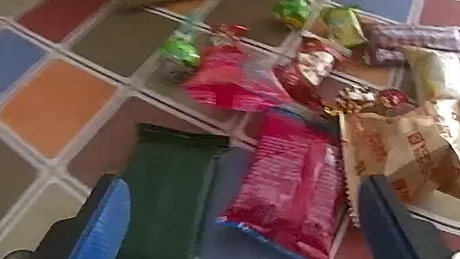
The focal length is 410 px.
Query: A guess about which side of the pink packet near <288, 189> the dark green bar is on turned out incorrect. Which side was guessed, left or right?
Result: right
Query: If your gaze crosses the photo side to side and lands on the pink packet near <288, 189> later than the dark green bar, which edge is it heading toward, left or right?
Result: right
